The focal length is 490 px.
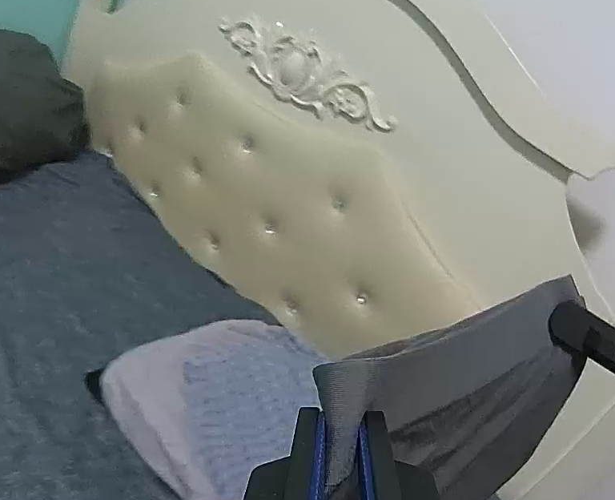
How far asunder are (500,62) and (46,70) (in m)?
0.872

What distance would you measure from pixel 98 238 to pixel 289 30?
0.499 metres

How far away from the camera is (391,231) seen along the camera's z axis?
0.684 m

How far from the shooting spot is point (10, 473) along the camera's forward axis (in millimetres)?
446

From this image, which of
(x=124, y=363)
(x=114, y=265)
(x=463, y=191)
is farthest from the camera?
(x=114, y=265)

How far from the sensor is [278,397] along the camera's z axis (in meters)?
0.534

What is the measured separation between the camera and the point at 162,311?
0.771m

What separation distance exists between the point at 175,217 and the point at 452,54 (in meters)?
0.595

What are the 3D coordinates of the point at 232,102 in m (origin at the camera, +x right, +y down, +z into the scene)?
(-0.129, -0.252, 0.811)

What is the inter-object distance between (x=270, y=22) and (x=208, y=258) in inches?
17.13

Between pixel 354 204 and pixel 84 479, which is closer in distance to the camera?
pixel 84 479

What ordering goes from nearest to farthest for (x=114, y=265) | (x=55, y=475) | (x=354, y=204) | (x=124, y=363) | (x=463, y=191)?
(x=55, y=475), (x=124, y=363), (x=463, y=191), (x=354, y=204), (x=114, y=265)

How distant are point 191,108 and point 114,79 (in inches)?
11.06

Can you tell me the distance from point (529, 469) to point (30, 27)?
4.585 ft

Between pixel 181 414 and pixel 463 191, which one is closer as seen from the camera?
pixel 181 414

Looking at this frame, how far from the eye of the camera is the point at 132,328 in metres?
0.719

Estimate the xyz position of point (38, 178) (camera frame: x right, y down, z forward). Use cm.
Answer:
(-56.5, -15.8, 91.7)

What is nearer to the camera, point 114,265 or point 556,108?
point 556,108

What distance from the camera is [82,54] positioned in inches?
42.91

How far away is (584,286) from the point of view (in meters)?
0.547

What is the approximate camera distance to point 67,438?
20.47 inches

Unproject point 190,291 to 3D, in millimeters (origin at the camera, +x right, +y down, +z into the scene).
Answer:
(-201, 69, 832)

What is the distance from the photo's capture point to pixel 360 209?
2.314ft
